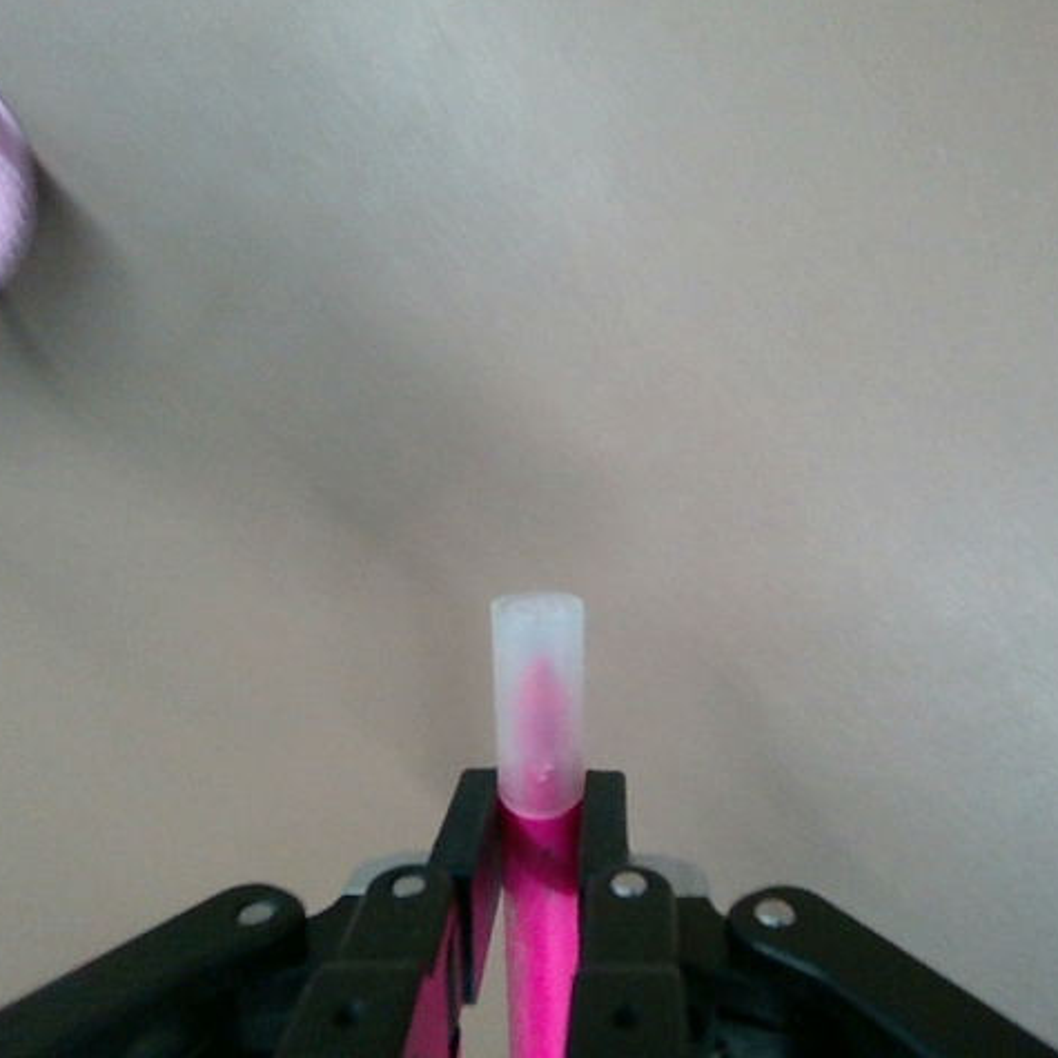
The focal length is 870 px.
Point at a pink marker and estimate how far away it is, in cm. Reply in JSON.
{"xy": [537, 629], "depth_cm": 13.5}
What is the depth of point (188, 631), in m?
0.29
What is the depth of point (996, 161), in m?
0.24
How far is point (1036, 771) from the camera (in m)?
0.27
